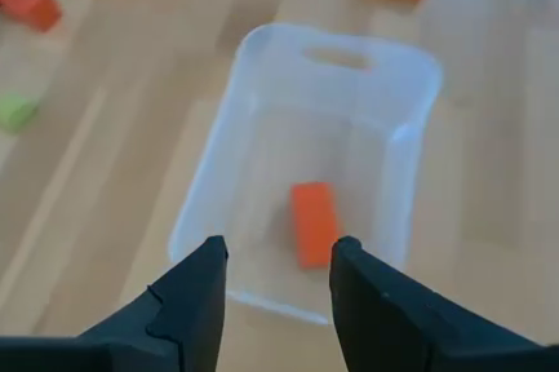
What forward advance puts the fingertips level with the red block at column 30, row 5? A rough figure will do.
=> About 346 mm.
Does aligning the hand with the red block at column 30, row 5 involve moving right?
=> No.
Before grasping, in my camera's picture, do I need to go up or down to point straight at the red block at column 30, row 5?
=> Up.
